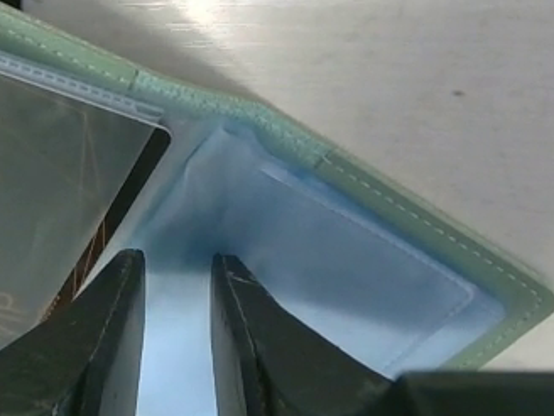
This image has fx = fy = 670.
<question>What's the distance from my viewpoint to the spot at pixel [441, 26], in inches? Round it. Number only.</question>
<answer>5</answer>
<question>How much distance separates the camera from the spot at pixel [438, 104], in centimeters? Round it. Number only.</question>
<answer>13</answer>
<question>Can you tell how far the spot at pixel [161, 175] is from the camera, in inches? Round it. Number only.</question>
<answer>5</answer>
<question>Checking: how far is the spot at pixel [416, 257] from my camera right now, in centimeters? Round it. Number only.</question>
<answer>14</answer>
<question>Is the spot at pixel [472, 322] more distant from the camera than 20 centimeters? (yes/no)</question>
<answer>no</answer>
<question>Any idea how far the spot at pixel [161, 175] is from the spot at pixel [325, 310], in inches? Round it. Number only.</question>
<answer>2</answer>
